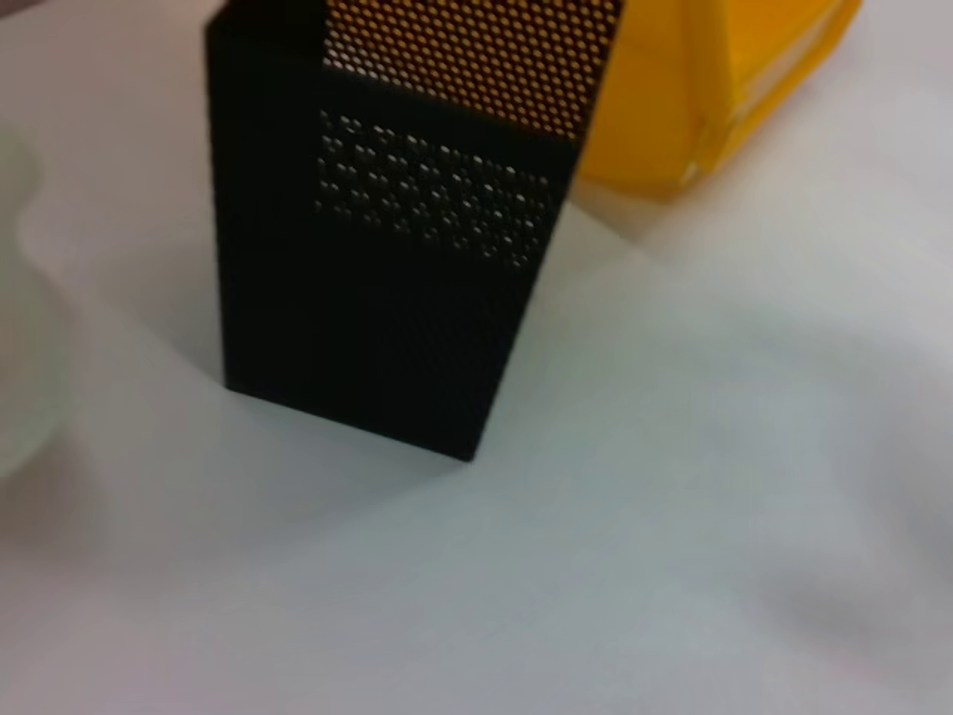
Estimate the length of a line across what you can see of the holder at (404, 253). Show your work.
Actual size ≈ 7.5 cm
Edge pixels: (216, 230), (553, 230)
Size in the image = 553 − 216 = 337 px
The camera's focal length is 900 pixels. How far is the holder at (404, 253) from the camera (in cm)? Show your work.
Distance = focal length × actual size / size in the image = 900 × 7.5 / 337 = 20.0 cm
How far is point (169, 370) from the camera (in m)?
0.253
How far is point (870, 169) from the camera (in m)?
0.368
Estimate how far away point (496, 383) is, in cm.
22.2
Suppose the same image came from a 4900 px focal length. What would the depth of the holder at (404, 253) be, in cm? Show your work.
Distance = focal length × actual size / size in the image = 4900 × 7.5 / 337 = 109.1 cm
